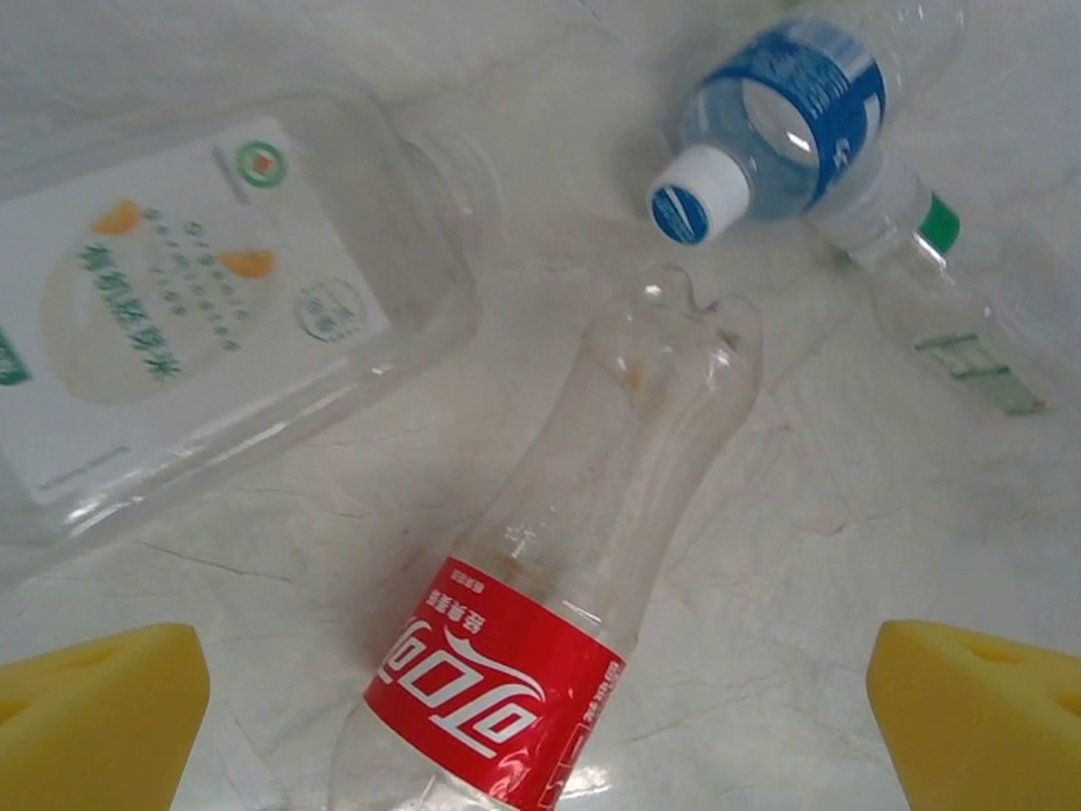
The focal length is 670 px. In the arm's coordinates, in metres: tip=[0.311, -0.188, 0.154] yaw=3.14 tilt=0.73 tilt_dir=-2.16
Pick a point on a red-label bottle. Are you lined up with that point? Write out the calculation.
Red-label bottle: pixel (537, 629)
Spot straight below the gripper: (348, 571)
Offset right in the picture ≈ 0.039 m
Offset up in the picture ≈ -0.012 m
Picture right, in the arm's axes = (cos(yaw), sin(yaw)) = (cos(3.14), sin(3.14)) = (-1.000, 0.002)
Picture up, in the arm's axes = (-sin(yaw), cos(yaw)) = (-0.002, -1.000)
Move = offset right * picture right + offset up * picture up = 0.039 * (-1.000, 0.002) + (-0.012) * (-0.002, -1.000) = (-0.039, 0.012) m
New position = tip + move = (0.311, -0.188) + (-0.039, 0.012) = (0.272, -0.176) m
Distance to move = sqrt((-0.039)^2 + 0.012^2) = 0.041 m
Lined up (within 0.02 m)? 0.041 >= 0.02, so no
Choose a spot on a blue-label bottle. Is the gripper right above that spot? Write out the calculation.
Blue-label bottle: pixel (791, 105)
Spot straight below the gripper: (348, 571)
Offset right in the picture ≈ 0.129 m
Offset up in the picture ≈ 0.153 m
Picture right, in the arm's axes = (cos(yaw), sin(yaw)) = (cos(3.14), sin(3.14)) = (-1.000, 0.002)
Picture up, in the arm's axes = (-sin(yaw), cos(yaw)) = (-0.002, -1.000)
Move = offset right * picture right + offset up * picture up = 0.129 * (-1.000, 0.002) + 0.153 * (-0.002, -1.000) = (-0.129, -0.153) m
New position = tip + move = (0.311, -0.188) + (-0.129, -0.153) = (0.182, -0.341) m
Distance to move = sqrt((-0.129)^2 + (-0.153)^2) = 0.200 m
Lined up (within 0.02 m)? 0.200 >= 0.02, so no
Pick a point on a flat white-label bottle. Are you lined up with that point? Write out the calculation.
Flat white-label bottle: pixel (178, 330)
Spot straight below the gripper: (348, 571)
Offset right in the picture ≈ -0.050 m
Offset up in the picture ≈ 0.061 m
Picture right, in the arm's axes = (cos(yaw), sin(yaw)) = (cos(3.14), sin(3.14)) = (-1.000, 0.002)
Picture up, in the arm's axes = (-sin(yaw), cos(yaw)) = (-0.002, -1.000)
Move = offset right * picture right + offset up * picture up = -0.050 * (-1.000, 0.002) + 0.061 * (-0.002, -1.000) = (0.050, -0.061) m
New position = tip + move = (0.311, -0.188) + (0.050, -0.061) = (0.361, -0.249) m
Distance to move = sqrt(0.050^2 + (-0.061)^2) = 0.079 m
Lined up (within 0.02 m)? 0.079 >= 0.02, so no
